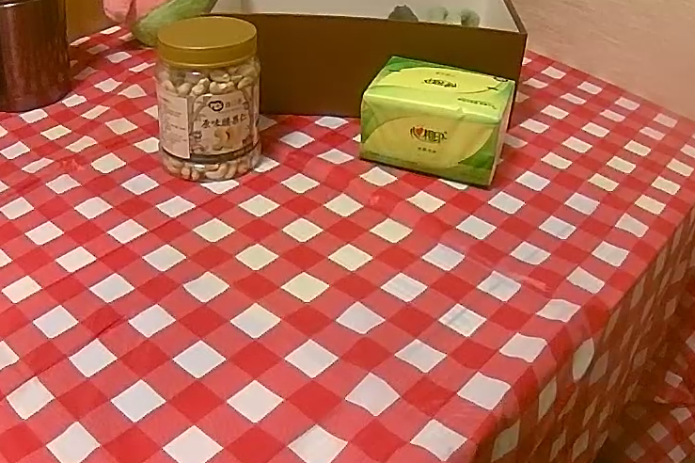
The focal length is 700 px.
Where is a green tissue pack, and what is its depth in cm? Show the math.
Pixel: (434, 121)
Endpoints: (360, 102), (504, 136)
Span in the image = sqrt((504 - 360)^2 + (136 - 102)^2) = 148 px
Actual span ≈ 13.7 cm
Depth = focal length * actual span / span in the image = 700 * 13.7 / 148 = 64.8 cm
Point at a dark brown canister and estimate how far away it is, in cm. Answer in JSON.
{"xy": [19, 24], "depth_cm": 68.5}
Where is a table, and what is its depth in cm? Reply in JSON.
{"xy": [277, 324], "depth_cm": 51.6}
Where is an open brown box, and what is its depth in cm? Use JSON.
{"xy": [371, 32], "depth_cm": 68.0}
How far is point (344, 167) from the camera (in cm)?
68.1
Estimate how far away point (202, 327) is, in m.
0.508
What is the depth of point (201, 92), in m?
0.598
